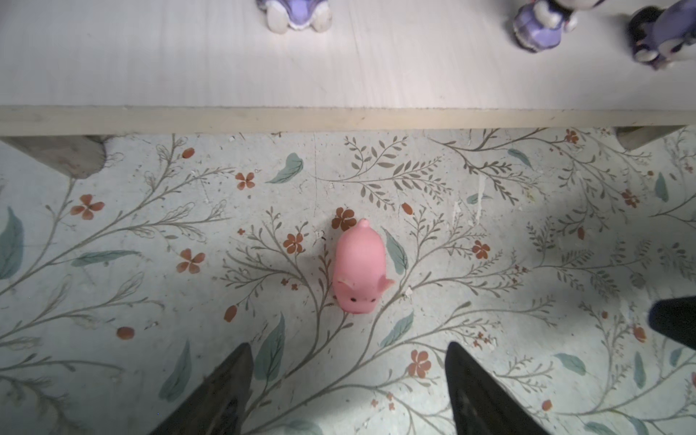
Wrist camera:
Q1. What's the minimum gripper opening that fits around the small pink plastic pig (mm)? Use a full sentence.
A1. For the small pink plastic pig, the width is 30 millimetres.

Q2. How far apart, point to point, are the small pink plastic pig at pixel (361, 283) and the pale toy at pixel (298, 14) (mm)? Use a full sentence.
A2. Measured in 3D, the distance from the small pink plastic pig at pixel (361, 283) to the pale toy at pixel (298, 14) is 123 millimetres.

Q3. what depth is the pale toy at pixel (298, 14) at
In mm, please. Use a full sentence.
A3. In camera coordinates, the pale toy at pixel (298, 14) has a depth of 109 millimetres.

